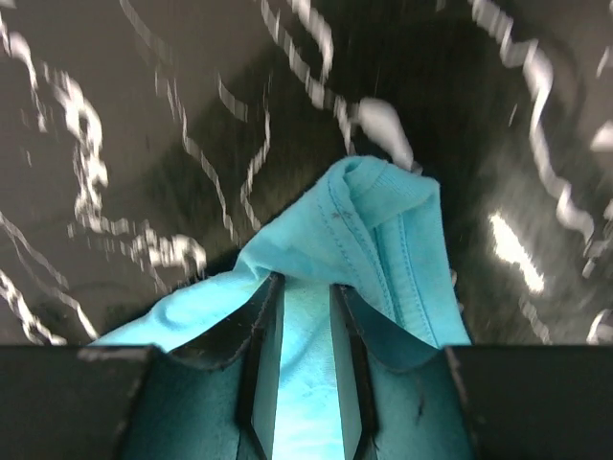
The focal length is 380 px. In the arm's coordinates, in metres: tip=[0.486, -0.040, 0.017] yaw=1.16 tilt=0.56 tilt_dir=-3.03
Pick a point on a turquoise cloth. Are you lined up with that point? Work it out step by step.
Turquoise cloth: pixel (365, 230)
Going straight down, the gripper lands at: (305, 282)
Offset right in the image ~ 0.023 m
Offset up in the image ~ 0.027 m
Image right, in the arm's axes = (cos(yaw), sin(yaw)) = (cos(1.16), sin(1.16)) = (0.399, 0.917)
Image up, in the arm's axes = (-sin(yaw), cos(yaw)) = (-0.917, 0.399)
Move = offset right * image right + offset up * image up = 0.023 * (0.399, 0.917) + 0.027 * (-0.917, 0.399) = (-0.016, 0.032) m
New position = tip + move = (0.486, -0.040) + (-0.016, 0.032) = (0.470, -0.008) m
Distance to move = sqrt((-0.016)**2 + 0.032**2) = 0.036 m
Lined up (within 0.02 m)? 0.036 >= 0.02, so no
